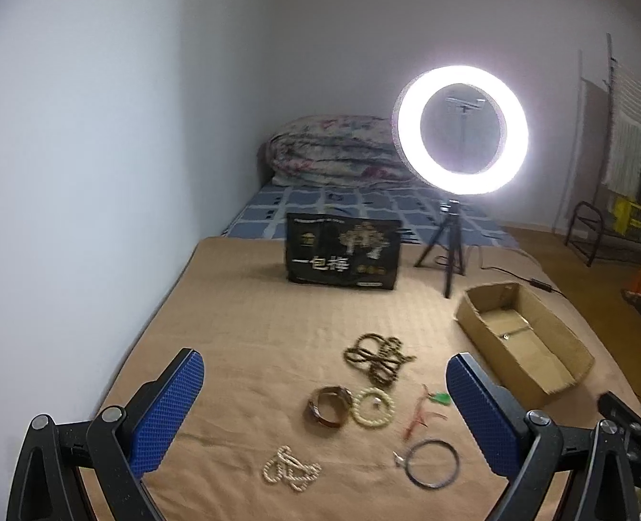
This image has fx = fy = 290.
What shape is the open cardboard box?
Rectangular
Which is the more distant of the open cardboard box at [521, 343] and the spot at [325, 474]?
the open cardboard box at [521, 343]
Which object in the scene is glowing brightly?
The ring light
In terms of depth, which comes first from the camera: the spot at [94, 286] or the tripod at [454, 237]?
the spot at [94, 286]
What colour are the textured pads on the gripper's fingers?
Blue
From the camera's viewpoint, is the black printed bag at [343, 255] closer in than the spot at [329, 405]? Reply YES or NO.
NO
